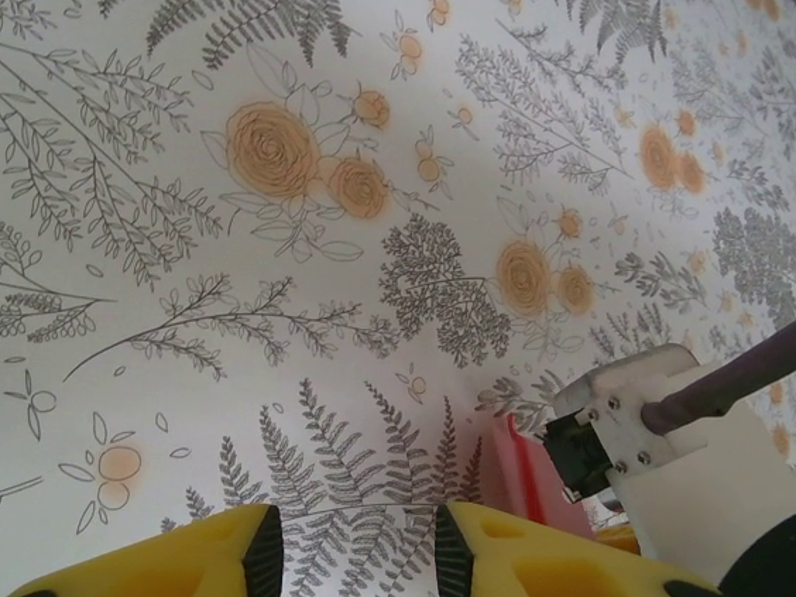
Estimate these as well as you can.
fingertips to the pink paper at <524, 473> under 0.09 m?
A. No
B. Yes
A
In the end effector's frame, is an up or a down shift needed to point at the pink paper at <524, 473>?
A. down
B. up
A
